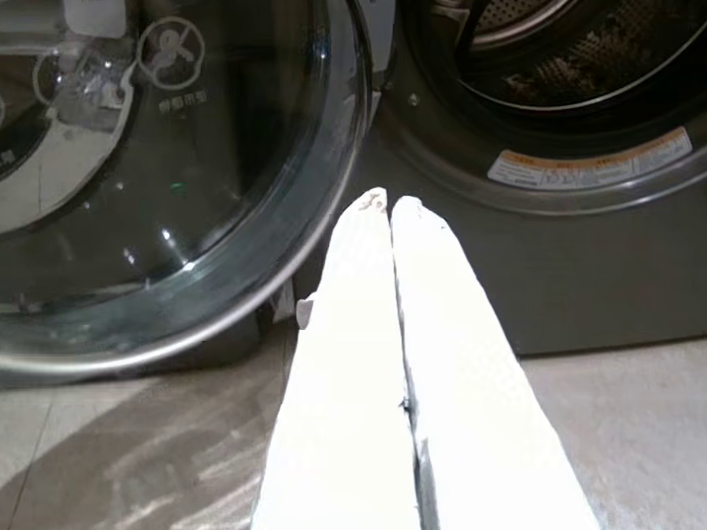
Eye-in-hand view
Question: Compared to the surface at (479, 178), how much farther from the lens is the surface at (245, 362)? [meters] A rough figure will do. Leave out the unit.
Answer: 0.20

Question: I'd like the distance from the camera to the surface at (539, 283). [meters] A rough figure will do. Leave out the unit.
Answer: 0.86

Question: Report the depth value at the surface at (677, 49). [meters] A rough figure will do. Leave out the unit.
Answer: 0.81

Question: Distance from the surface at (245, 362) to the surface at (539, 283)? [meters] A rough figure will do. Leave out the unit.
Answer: 0.44

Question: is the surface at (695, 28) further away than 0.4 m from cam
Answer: yes

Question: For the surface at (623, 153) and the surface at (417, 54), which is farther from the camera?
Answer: surface at (623, 153)

